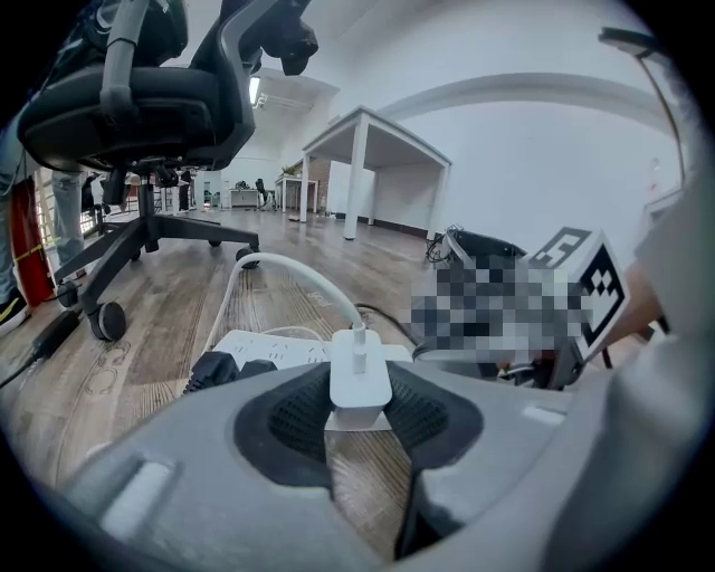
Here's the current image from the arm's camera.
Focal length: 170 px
So which is further, the white charger seen at (x=360, y=373) or the strip seen at (x=274, y=350)?
1. the strip
2. the white charger
1. the strip
Camera-to-surface at (x=246, y=293) range?
1. 321 mm
2. 94 mm
3. 174 mm
1. 321 mm
How far is the surface at (x=222, y=369) from me, looking through this camera?
1. 115 mm
2. 230 mm
3. 57 mm
1. 115 mm
